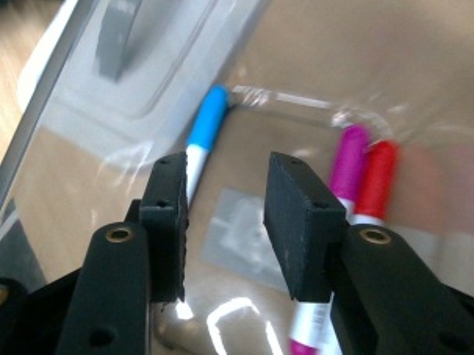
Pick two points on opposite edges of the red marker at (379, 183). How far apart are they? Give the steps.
Physical span ≈ 1.5 cm
Opposite edges: (364, 179), (391, 186)
Span in pixels = √((391 - 364)² + (186 - 179)²) = 28 px
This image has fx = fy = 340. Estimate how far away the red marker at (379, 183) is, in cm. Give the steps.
Depth = focal length · physical span / span in pixels = 340 · 1.5 / 28 = 18.2 cm
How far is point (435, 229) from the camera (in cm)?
19.3
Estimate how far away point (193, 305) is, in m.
0.220
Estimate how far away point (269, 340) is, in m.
0.201
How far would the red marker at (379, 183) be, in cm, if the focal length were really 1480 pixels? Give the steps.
Depth = focal length · physical span / span in pixels = 1480 · 1.5 / 28 = 79.3 cm
